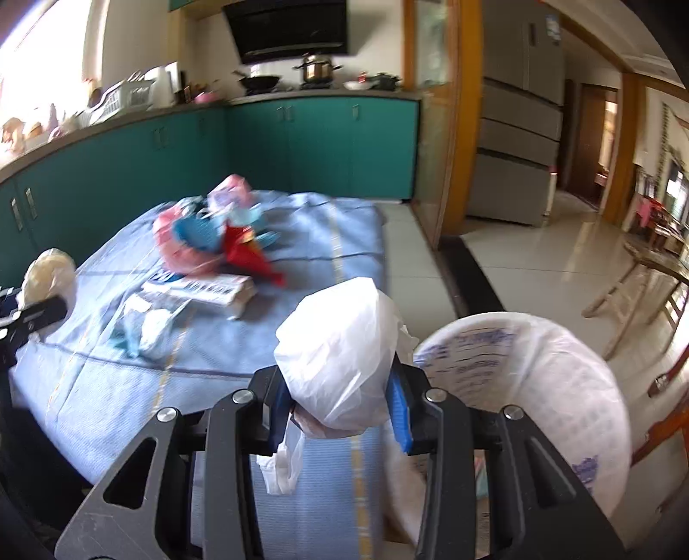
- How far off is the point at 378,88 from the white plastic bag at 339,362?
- Best guess: 1.882 m.
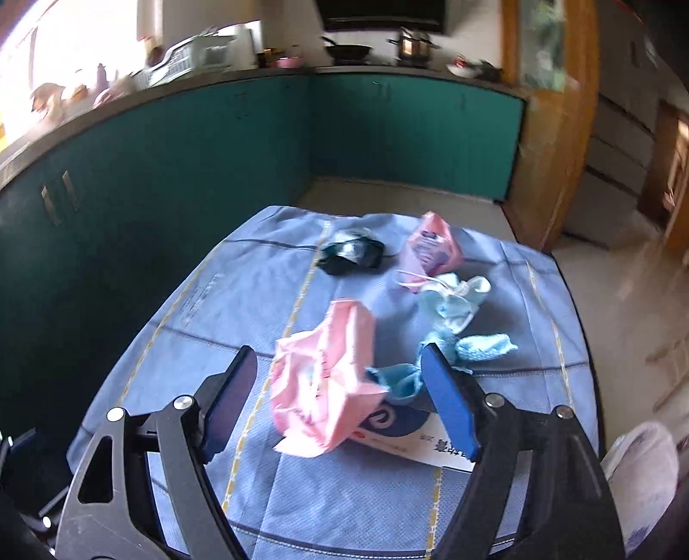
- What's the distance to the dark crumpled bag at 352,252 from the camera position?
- Around 0.295 m.
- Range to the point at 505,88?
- Approximately 0.971 m.
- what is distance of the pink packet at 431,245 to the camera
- Looks like 0.258 m.
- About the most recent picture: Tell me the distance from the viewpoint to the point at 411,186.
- Depth: 1.590 m.
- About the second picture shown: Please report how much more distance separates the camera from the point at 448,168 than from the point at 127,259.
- The point at 448,168 sits 0.913 m further back.
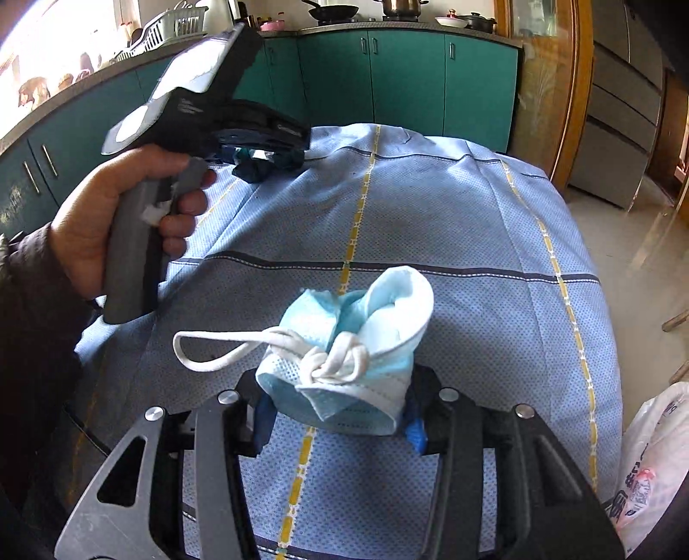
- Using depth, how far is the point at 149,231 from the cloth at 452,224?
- About 0.206 m.
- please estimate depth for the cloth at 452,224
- The depth is 0.186 m.
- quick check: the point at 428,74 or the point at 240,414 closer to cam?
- The point at 240,414 is closest.
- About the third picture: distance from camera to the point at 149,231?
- 0.123 m.
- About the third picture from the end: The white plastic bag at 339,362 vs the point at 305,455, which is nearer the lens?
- The white plastic bag at 339,362.
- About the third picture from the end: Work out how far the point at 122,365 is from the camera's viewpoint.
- 0.181 m or so.
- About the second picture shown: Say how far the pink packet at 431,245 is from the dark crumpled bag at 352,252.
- ~0.087 m
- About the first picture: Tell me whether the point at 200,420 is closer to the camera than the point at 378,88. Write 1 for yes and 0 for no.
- 1
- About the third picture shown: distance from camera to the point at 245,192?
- It's roughly 0.251 m from the lens.
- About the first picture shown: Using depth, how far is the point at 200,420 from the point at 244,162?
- 1.882 m
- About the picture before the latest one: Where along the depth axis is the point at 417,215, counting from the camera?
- Maybe 1.375 m.
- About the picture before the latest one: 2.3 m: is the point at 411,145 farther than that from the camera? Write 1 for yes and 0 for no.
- 0
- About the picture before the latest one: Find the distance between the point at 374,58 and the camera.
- Around 1.376 m.
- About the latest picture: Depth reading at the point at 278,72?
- Close to 1.031 m.
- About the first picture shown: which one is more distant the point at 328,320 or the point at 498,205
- I think the point at 498,205.
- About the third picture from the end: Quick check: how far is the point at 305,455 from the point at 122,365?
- Looks like 0.194 m.
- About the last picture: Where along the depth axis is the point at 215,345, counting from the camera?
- Estimated at 0.139 m.
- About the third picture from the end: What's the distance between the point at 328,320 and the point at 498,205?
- I get 1.888 m.
